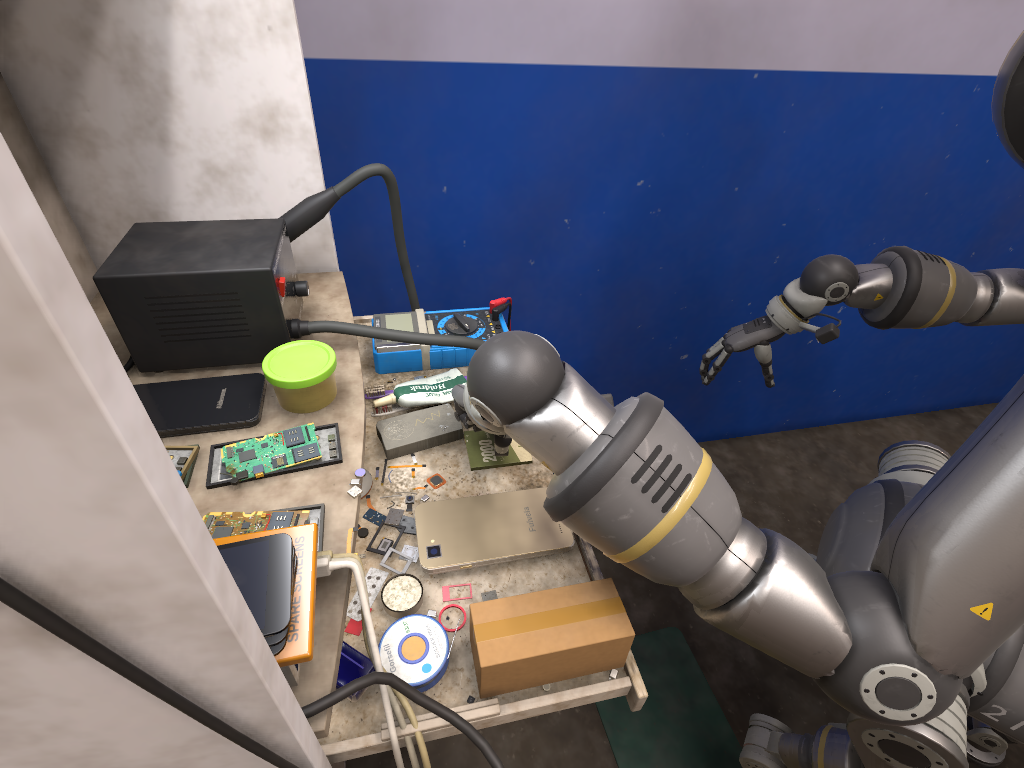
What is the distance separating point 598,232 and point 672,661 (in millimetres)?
870

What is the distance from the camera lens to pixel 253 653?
0.216 m

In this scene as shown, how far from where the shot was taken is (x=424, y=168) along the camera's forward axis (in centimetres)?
89.7

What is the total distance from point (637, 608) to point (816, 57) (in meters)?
1.111

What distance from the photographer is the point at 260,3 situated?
535 millimetres

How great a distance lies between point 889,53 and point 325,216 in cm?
102.2

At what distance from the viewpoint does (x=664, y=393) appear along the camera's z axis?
1.389 m

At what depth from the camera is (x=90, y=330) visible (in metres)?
0.124

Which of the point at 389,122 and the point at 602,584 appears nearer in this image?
the point at 602,584

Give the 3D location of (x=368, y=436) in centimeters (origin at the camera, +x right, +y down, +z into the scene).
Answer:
(-16.1, 5.9, 59.6)

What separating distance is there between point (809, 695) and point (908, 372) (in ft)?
3.347

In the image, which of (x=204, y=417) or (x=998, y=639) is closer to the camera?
(x=998, y=639)

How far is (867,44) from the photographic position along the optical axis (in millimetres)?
928

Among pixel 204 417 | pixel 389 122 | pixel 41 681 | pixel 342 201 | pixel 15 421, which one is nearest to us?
pixel 15 421

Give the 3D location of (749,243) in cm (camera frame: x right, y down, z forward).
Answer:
(51.2, -30.3, 114.3)

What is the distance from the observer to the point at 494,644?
1.236ft

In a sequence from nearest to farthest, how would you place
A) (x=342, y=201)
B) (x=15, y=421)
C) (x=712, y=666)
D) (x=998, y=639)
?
(x=15, y=421)
(x=998, y=639)
(x=342, y=201)
(x=712, y=666)

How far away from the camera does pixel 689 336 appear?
1279 mm

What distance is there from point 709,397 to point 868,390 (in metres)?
0.544

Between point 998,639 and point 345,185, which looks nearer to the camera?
point 998,639

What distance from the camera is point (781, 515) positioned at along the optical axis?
1.369 metres

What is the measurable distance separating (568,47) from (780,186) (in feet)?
1.737

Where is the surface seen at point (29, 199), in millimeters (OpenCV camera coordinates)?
(-97, -37, 107)
